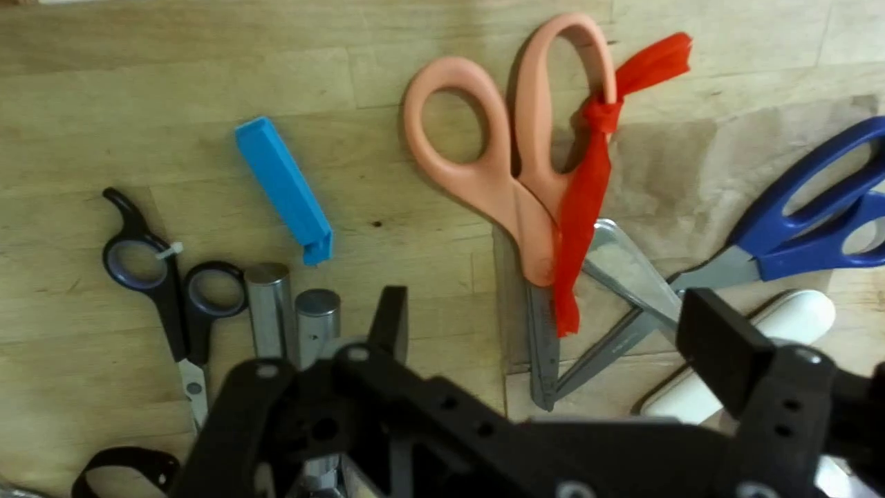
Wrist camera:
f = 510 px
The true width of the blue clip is 0.017m.
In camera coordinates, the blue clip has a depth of 0.203m.
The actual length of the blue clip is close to 0.063m.
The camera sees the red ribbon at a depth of 0.210m.
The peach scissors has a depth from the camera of 0.223m.
